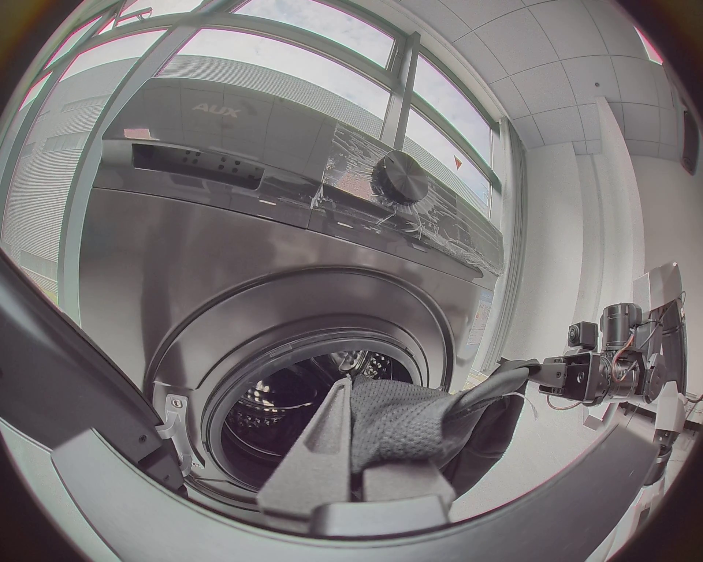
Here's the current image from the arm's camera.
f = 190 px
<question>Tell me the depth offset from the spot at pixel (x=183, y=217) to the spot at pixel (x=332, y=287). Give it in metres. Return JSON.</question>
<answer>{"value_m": 0.07}</answer>
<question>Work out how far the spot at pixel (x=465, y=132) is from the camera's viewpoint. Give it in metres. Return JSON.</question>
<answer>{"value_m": 1.33}</answer>
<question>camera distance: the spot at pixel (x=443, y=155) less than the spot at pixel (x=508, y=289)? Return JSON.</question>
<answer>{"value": true}</answer>
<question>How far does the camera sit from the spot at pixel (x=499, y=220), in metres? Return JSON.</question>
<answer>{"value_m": 1.57}</answer>
